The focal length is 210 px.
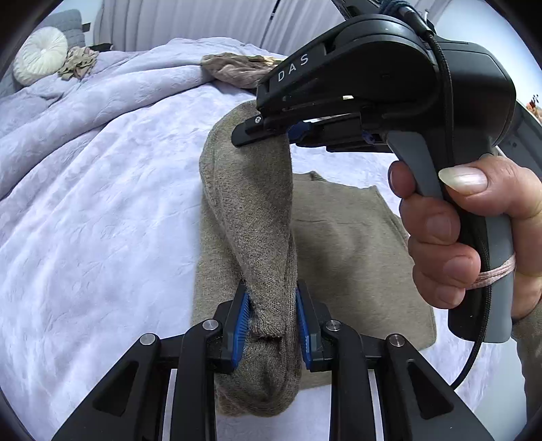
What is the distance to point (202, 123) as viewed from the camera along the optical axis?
36.4 centimetres

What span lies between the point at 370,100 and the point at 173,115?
42.8 centimetres

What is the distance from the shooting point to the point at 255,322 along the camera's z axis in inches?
3.71

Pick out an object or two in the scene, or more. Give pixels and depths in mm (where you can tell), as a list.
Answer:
- lilac bedspread (102, 210): 212 mm
- olive-brown knit sweater (346, 244)

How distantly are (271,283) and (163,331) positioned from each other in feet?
0.47

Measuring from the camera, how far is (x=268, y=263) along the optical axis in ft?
0.36

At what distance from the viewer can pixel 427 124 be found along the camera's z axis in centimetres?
6.0

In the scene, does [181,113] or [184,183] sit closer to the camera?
[184,183]

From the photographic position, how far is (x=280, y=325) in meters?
0.10

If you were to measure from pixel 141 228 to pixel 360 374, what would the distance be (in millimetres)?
256

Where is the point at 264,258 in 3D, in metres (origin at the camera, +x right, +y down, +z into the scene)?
(-0.004, 0.014, 0.111)

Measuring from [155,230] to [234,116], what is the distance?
0.16 metres

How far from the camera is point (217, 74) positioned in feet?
1.40

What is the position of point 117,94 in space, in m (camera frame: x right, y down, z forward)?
(-0.351, -0.309, 0.295)

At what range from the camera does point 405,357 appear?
51mm

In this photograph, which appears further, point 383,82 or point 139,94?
point 139,94

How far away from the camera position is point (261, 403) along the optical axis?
0.287 ft
